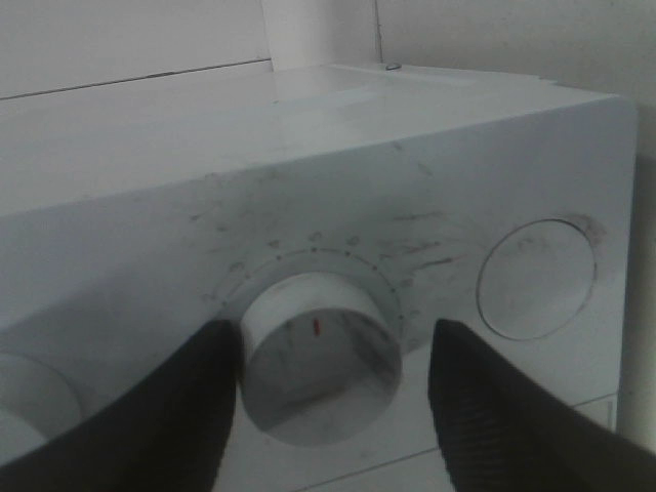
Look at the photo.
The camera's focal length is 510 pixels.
**Question:** How close are the fingertips to the round button, distance-wise? Round it. Spell it out.
**Answer:** Six centimetres

